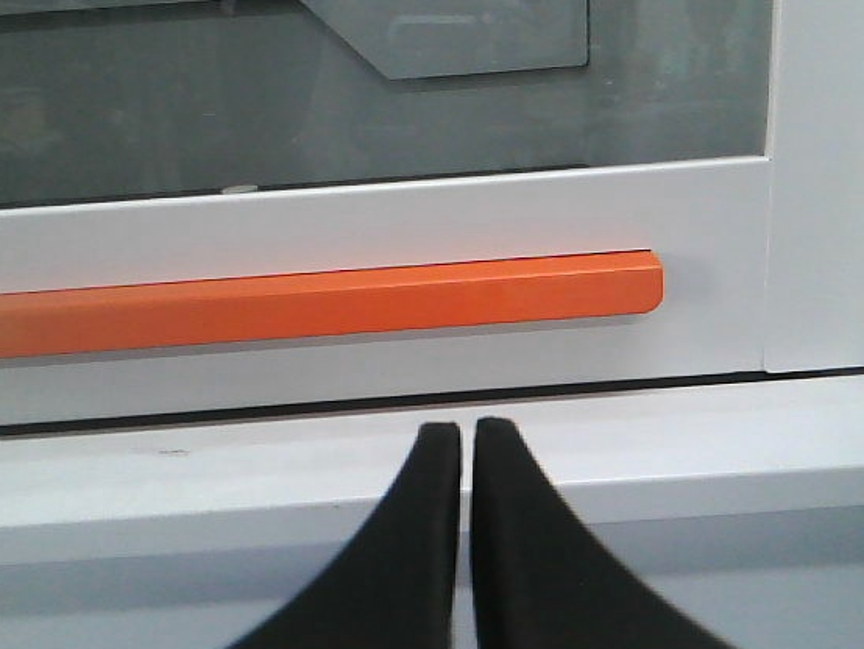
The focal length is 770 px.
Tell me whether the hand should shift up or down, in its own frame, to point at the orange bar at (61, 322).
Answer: down
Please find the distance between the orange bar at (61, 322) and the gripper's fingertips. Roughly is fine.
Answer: 27 cm
